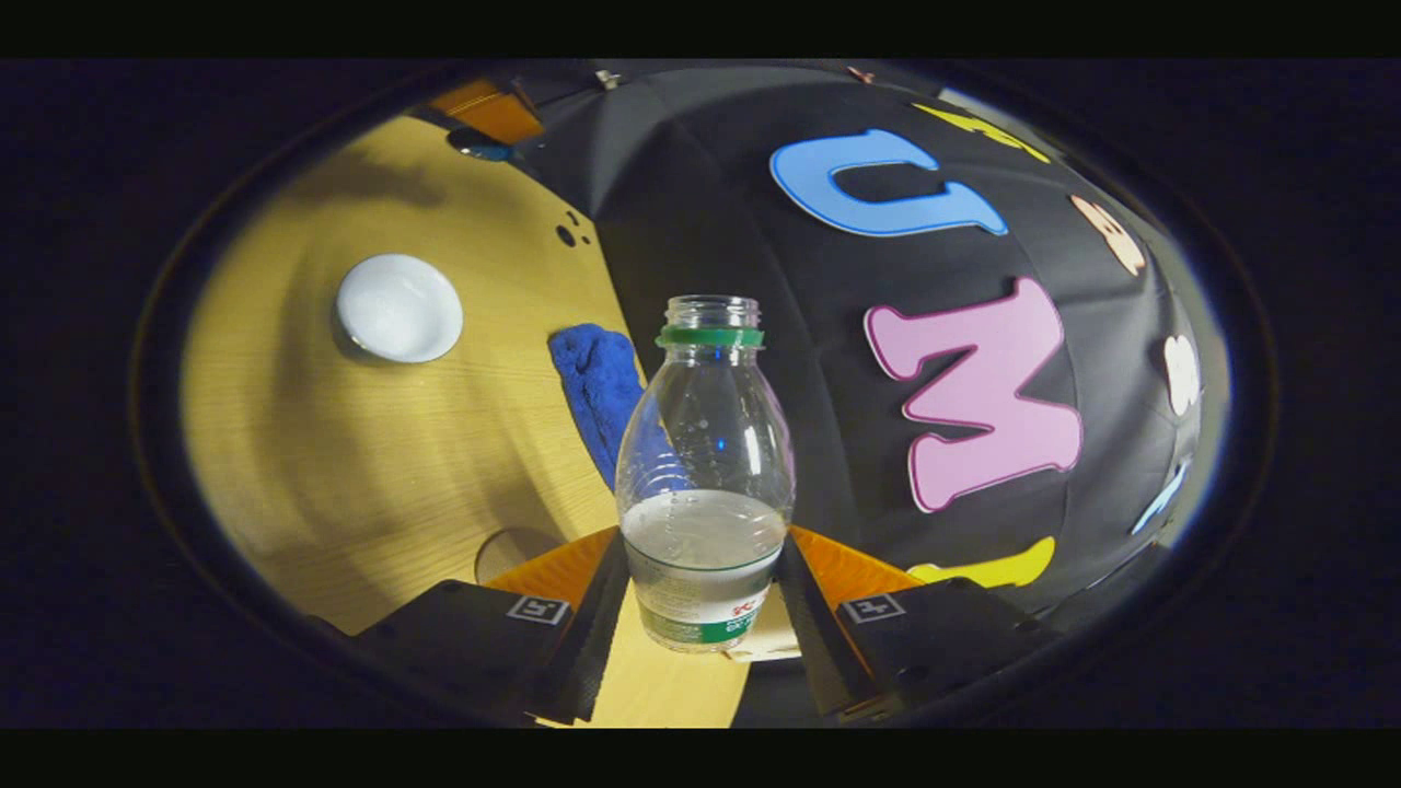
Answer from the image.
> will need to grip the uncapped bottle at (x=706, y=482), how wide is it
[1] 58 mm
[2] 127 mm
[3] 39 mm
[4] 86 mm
1
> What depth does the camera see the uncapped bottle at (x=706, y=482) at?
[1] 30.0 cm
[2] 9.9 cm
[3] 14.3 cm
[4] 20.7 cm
2
